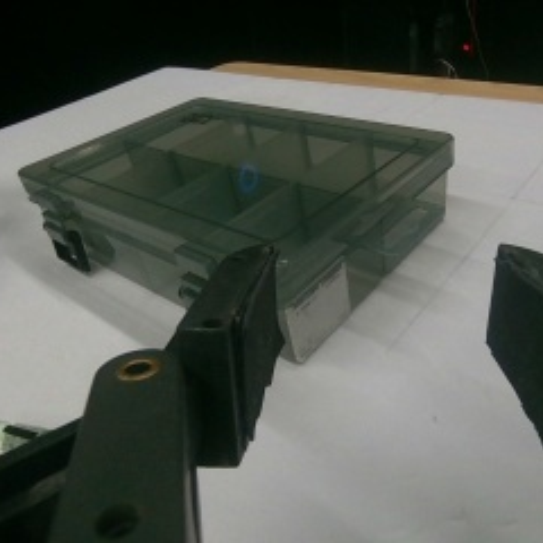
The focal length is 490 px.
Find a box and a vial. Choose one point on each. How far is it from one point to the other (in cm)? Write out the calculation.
Box: at (220, 177), depth ≈ 25.4 cm
Vial: at (1, 435), depth ≈ 17.4 cm
Difference across the image ≈ 12.2 cm
Depth difference = 25.4 - 17.4 = 8.0 cm
Total distance = √(difference across the image² + depth difference²) = √(12.2² + 8.0²) = 14.6 cm
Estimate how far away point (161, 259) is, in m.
0.21
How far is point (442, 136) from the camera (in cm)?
24.2
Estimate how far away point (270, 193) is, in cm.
24.5
